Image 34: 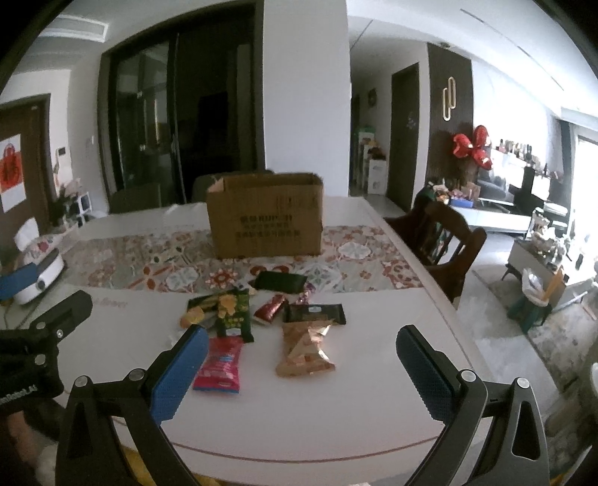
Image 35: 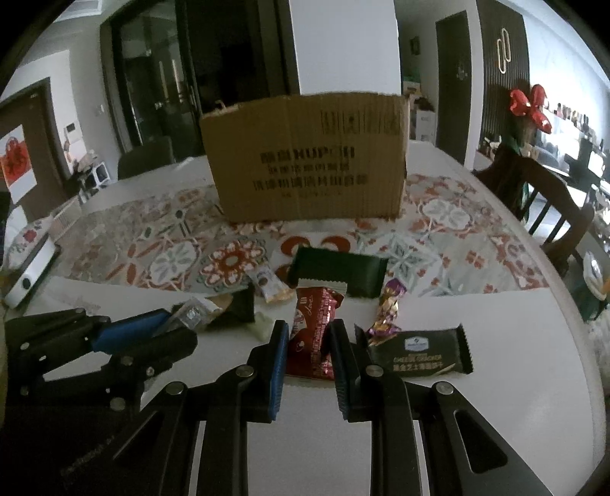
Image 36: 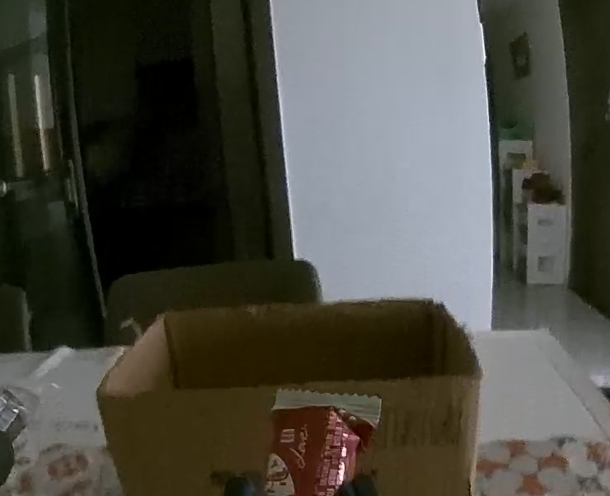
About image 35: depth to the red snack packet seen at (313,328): 4.5 inches
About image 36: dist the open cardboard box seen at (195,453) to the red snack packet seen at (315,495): 7.8 inches
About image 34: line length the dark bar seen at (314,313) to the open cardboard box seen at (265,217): 8.4 inches
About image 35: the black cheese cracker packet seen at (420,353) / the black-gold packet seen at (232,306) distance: 5.9 inches
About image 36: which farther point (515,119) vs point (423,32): Point (515,119)
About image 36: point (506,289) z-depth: 133.4 inches
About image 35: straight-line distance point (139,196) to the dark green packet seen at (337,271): 23.6 inches
